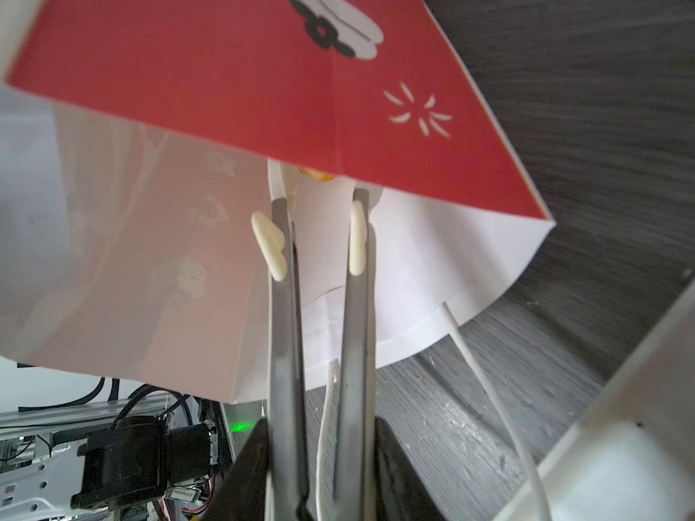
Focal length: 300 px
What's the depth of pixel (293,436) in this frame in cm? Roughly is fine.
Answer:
Around 7 cm.
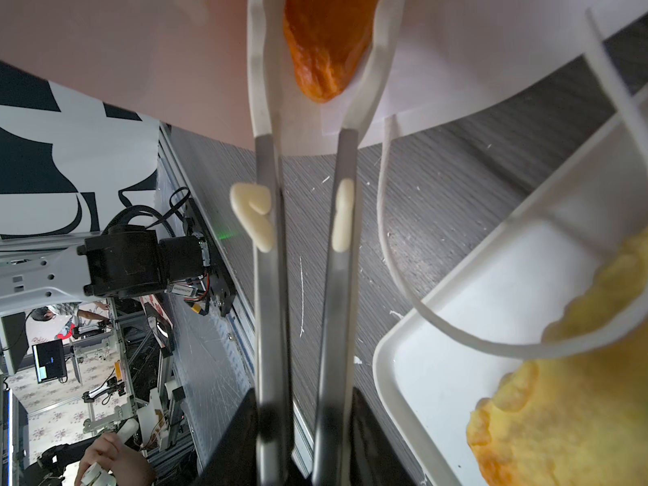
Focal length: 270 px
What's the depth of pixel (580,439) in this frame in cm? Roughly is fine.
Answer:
Around 10 cm.
